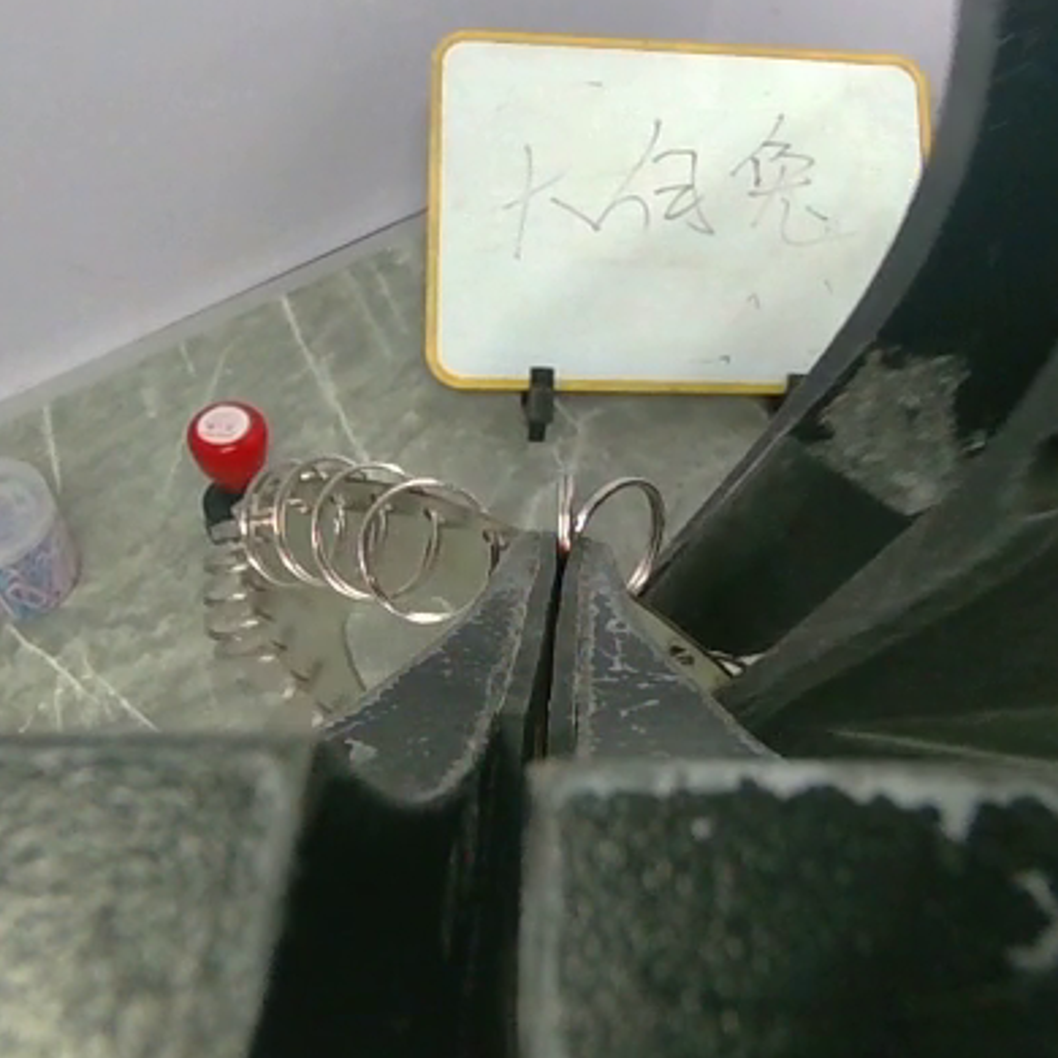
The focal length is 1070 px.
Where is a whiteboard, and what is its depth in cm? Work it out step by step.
Position in the image: (665, 218)
Edge pixels: (668, 390), (683, 45)
Apparent size = √((683 − 668)² + (390 − 45)²) = 345 px
True size ≈ 21.0 cm
Depth = focal length × true size / apparent size = 1070 × 21.0 / 345 = 65.1 cm
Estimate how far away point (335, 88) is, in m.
0.637
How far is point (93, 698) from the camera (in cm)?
47.0
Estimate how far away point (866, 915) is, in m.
0.031
